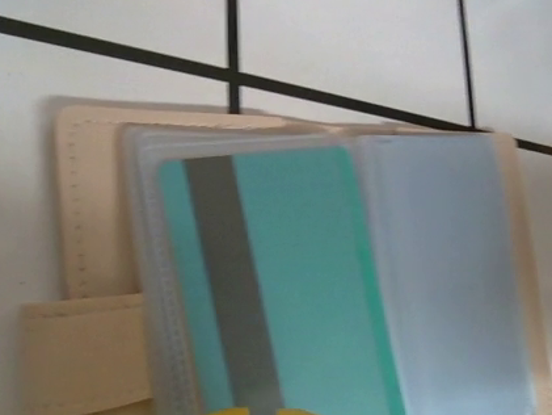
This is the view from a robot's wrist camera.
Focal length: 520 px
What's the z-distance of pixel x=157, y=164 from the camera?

In camera coordinates, pixel x=157, y=164 has a depth of 12.2 cm.

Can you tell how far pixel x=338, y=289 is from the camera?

The distance between the lens and pixel x=338, y=289 is 13.5 cm.

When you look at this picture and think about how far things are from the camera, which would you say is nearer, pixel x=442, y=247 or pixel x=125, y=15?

Of pixel x=442, y=247 and pixel x=125, y=15, the camera is closer to pixel x=125, y=15.

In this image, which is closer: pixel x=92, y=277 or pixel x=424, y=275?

Of pixel x=424, y=275 and pixel x=92, y=277, the one nearer the lens is pixel x=92, y=277.

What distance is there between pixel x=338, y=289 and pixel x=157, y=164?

distance from pixel x=338, y=289 to pixel x=157, y=164 is roughly 5.6 cm

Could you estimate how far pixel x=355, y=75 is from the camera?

In camera coordinates, pixel x=355, y=75 has a depth of 16.7 cm.

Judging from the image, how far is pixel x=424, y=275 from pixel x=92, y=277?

The straight-line distance between pixel x=424, y=275 and pixel x=92, y=277 is 9.6 cm.

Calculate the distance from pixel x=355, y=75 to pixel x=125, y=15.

The distance from pixel x=355, y=75 to pixel x=125, y=15 is 7.3 cm.

